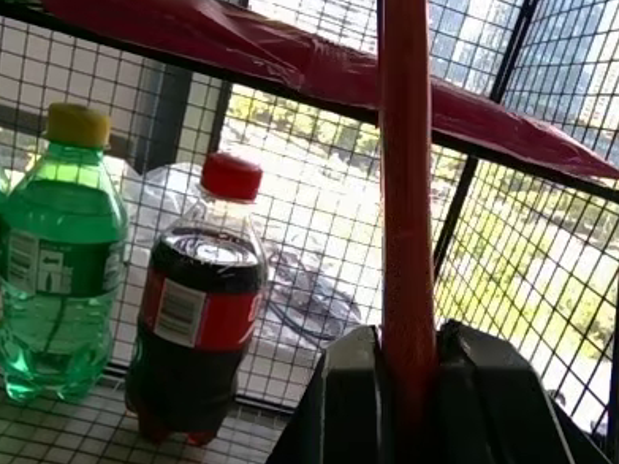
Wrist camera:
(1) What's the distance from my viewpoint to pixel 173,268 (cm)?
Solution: Around 30.6 cm.
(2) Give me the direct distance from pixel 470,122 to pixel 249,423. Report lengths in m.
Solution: Around 0.279 m.
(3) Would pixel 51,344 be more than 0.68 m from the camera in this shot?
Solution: No.
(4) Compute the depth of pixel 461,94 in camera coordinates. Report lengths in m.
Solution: Around 0.161 m.
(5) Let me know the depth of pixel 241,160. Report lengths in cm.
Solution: Around 32.0 cm.
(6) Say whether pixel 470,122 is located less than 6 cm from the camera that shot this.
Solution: No.
